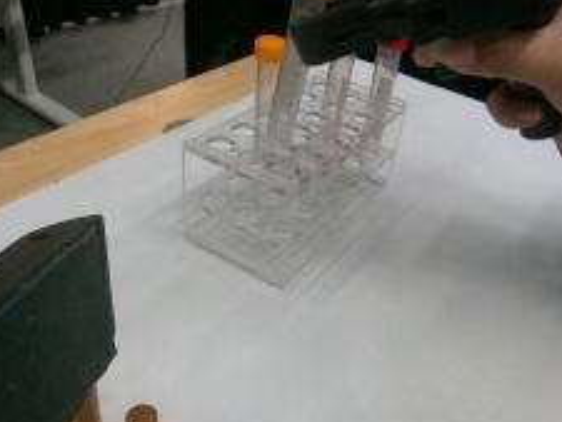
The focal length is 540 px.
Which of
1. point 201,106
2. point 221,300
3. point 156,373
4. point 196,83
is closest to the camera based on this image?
point 156,373

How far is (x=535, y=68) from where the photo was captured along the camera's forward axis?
24.4cm

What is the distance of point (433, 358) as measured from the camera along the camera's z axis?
298 millimetres

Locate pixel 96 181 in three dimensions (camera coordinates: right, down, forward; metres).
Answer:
(-0.136, -0.022, 0.410)

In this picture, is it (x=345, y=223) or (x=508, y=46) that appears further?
(x=345, y=223)

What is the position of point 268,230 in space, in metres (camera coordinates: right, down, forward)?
(-0.008, 0.014, 0.371)

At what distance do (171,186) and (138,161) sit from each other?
44mm

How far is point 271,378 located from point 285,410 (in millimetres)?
21

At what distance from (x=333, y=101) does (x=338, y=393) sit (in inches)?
7.88

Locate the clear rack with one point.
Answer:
(288,188)

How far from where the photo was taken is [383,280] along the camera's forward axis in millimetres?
347

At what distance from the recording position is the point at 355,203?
1.366ft

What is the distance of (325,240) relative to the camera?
0.38 meters

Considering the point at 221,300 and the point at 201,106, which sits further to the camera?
the point at 201,106

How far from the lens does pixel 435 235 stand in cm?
39.1

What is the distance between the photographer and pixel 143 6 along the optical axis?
2.63m

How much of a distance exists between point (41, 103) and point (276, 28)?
785mm

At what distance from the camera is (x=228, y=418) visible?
0.26m
